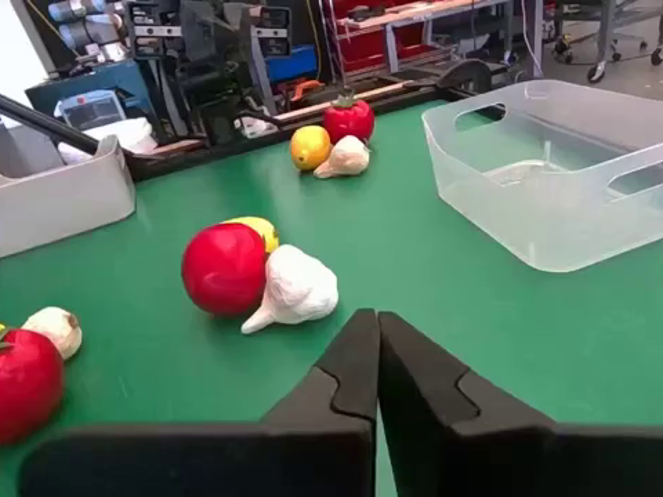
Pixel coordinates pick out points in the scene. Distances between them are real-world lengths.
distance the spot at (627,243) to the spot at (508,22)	3.936 m
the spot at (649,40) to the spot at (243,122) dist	4.498 m
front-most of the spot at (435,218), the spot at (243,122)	the spot at (435,218)
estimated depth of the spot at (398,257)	0.368 m
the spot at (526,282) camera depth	0.310 m
